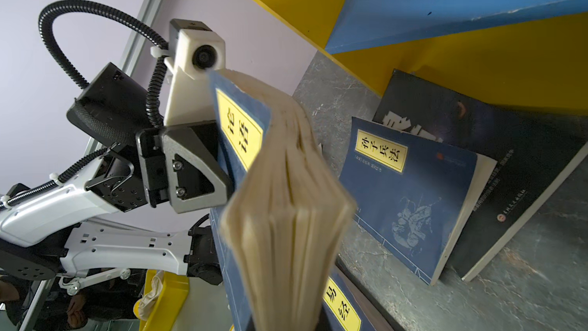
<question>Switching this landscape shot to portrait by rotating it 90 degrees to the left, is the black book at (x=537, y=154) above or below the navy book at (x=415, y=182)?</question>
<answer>above</answer>
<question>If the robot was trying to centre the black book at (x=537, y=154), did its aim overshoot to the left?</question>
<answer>yes</answer>
